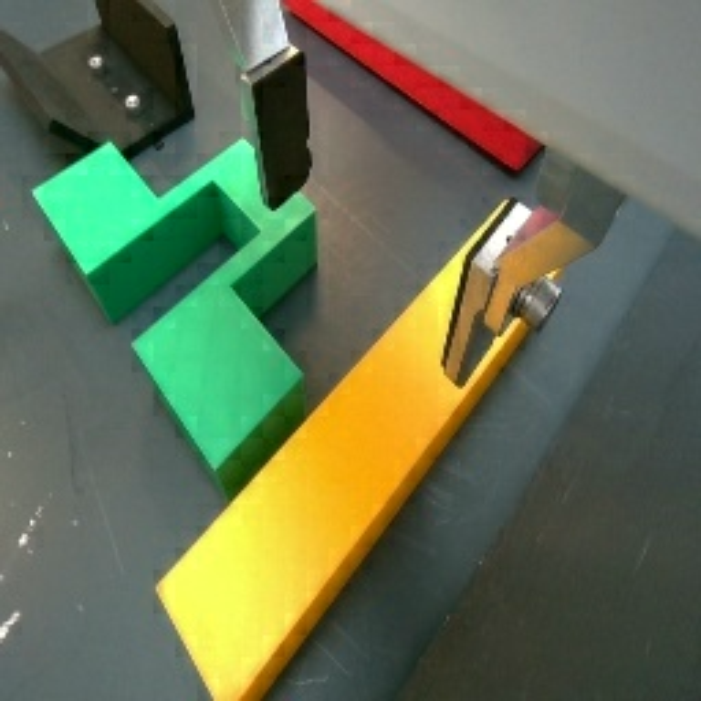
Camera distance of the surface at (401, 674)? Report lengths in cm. 15.8
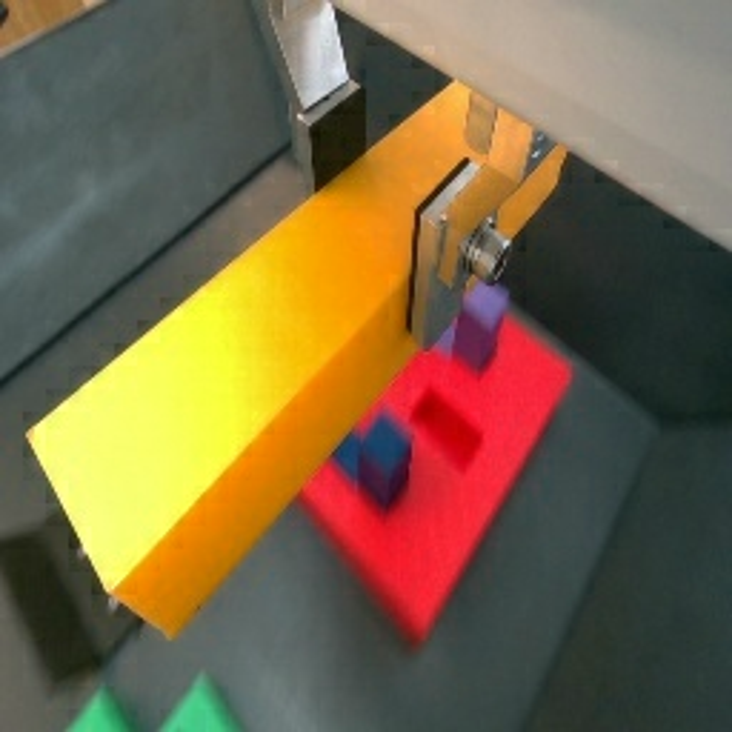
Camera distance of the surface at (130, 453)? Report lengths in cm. 11.0
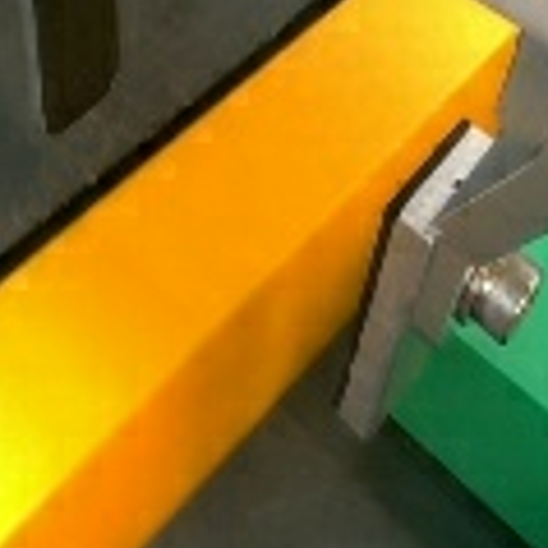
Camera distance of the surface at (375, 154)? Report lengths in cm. 16.6
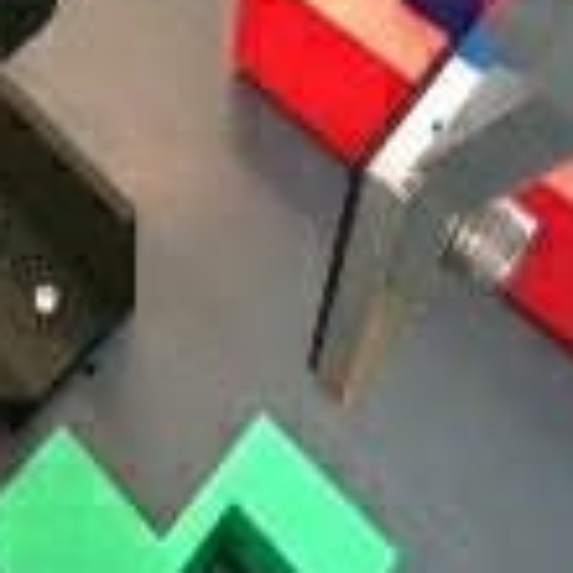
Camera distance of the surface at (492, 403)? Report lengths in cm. 36.2
